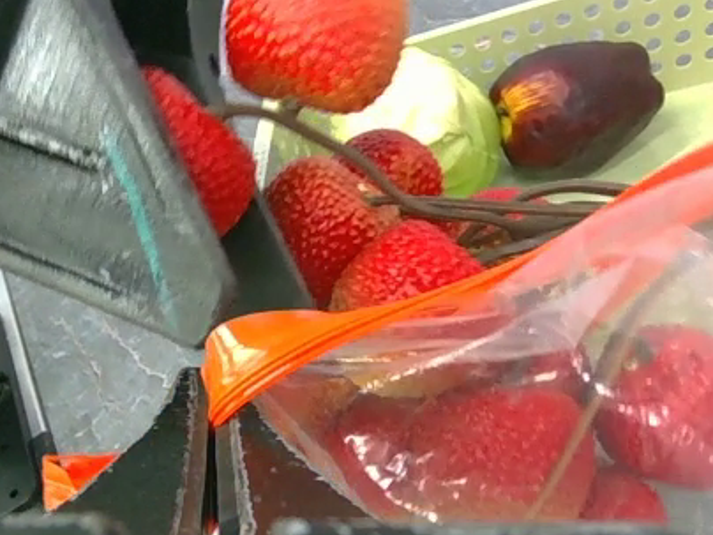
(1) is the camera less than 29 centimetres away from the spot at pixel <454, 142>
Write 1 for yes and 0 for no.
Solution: 0
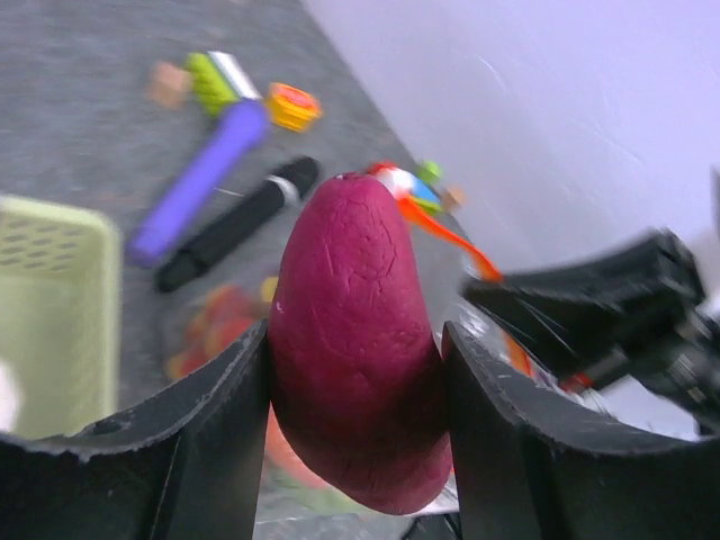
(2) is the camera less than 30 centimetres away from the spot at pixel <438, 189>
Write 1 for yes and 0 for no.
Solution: 0
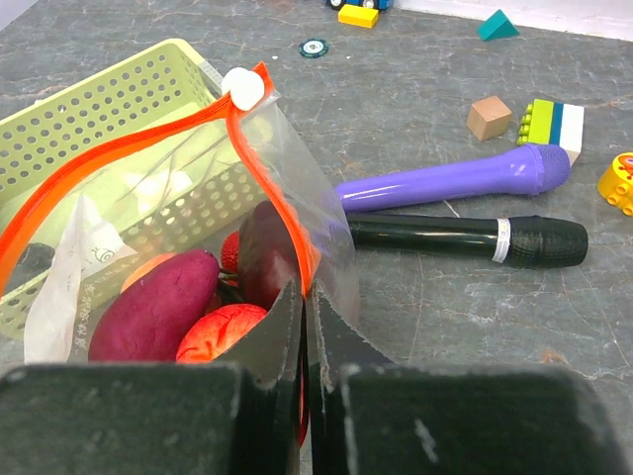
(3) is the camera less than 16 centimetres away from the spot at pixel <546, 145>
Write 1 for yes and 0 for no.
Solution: 0
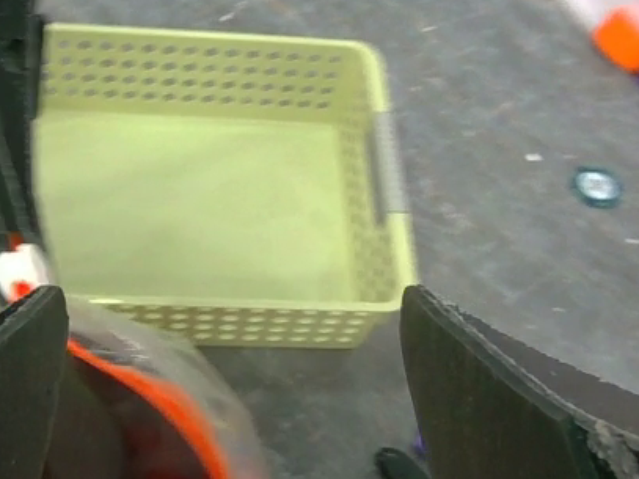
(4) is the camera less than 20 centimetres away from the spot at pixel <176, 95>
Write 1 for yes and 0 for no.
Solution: 0
